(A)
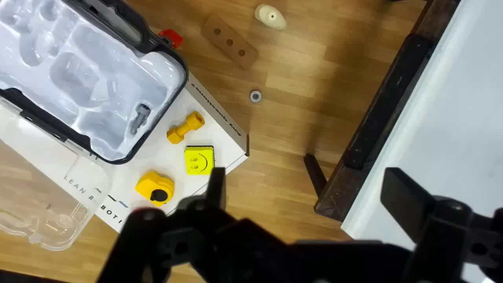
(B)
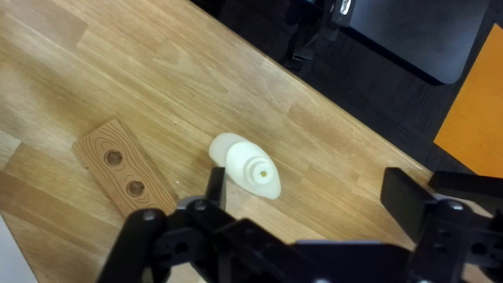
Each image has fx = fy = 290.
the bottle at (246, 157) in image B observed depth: 18.6 centimeters.
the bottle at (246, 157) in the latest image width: 2.9 centimeters.
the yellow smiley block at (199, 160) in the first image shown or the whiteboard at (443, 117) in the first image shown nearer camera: The whiteboard.
